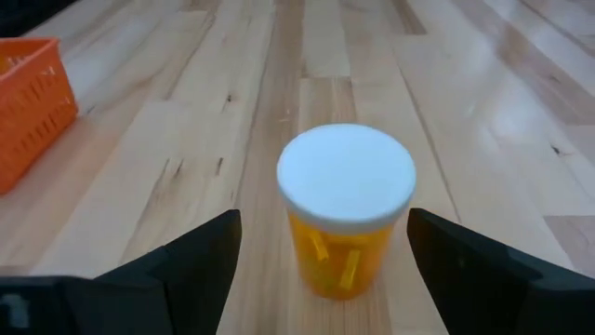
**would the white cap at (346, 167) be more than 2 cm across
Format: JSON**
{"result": true}

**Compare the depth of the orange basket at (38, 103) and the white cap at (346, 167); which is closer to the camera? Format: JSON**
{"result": "white cap"}

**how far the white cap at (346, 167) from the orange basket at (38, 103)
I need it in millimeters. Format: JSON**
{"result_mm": 224}

